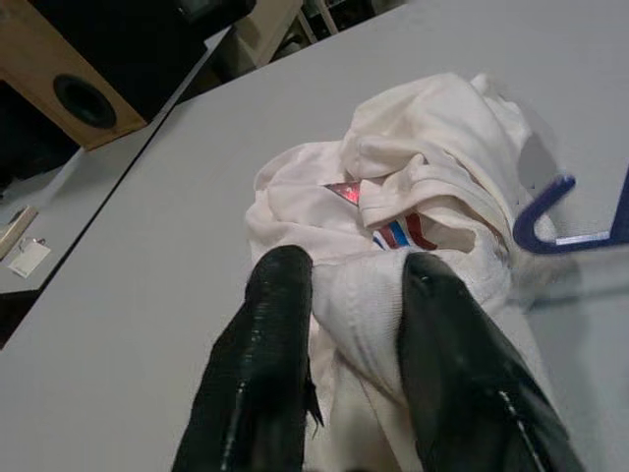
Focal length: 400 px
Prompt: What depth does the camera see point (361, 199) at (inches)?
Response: Roughly 9.7 in from the viewpoint.

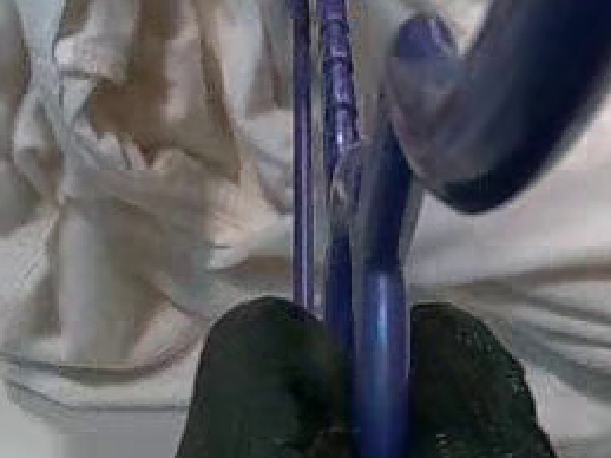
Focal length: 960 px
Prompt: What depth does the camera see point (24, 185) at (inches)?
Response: Roughly 10.1 in from the viewpoint.

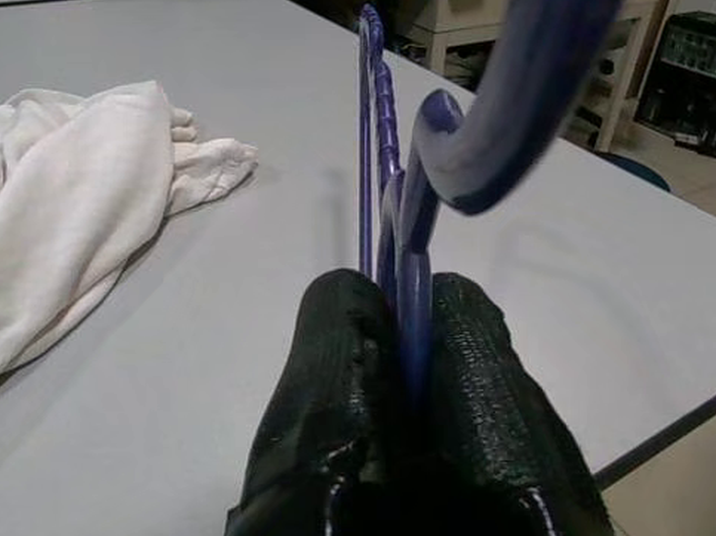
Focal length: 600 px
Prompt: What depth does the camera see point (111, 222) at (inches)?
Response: Roughly 10.6 in from the viewpoint.

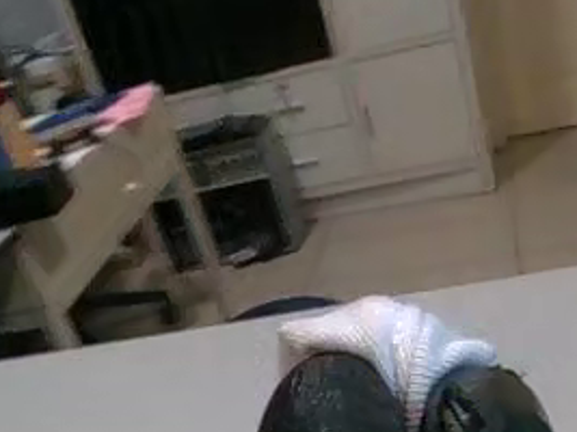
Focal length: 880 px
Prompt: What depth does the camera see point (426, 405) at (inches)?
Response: Roughly 3.3 in from the viewpoint.

